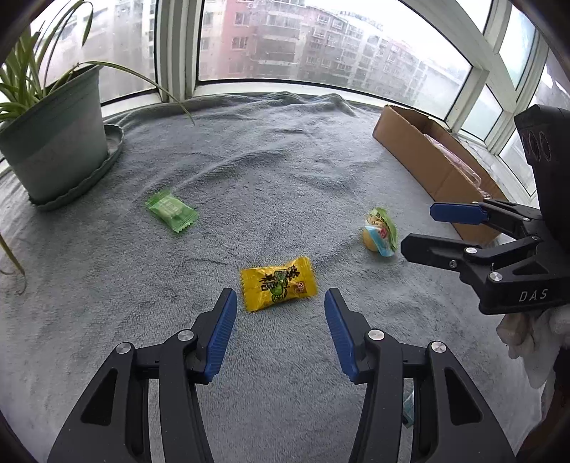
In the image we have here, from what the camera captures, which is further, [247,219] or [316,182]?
[316,182]

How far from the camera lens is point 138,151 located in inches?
7.73

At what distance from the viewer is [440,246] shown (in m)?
0.097

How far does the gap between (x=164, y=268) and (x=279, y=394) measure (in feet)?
0.358

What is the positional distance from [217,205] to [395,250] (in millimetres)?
157

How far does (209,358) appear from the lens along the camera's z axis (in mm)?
67

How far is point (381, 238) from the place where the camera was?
0.521 feet

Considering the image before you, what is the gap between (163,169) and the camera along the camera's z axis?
0.608 ft

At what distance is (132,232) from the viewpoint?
0.467 ft

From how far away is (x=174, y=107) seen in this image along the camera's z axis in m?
0.246

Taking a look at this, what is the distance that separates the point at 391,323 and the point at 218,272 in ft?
0.426

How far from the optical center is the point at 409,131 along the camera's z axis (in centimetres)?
23.9

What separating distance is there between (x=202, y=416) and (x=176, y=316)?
64mm

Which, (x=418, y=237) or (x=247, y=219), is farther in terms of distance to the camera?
(x=247, y=219)

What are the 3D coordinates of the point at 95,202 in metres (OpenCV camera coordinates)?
(-0.174, -0.032, 0.149)

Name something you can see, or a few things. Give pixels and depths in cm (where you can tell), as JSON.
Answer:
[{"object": "green plant pot", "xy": [57, 142]}, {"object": "yellow candy", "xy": [278, 284], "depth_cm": 13.4}, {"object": "grey fleece blanket", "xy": [270, 171], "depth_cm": 20.8}, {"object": "green wrapped sweet", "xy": [172, 210], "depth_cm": 15.7}]

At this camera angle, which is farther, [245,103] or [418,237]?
[245,103]

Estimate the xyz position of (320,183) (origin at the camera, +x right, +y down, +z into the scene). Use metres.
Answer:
(0.038, -0.052, 0.206)
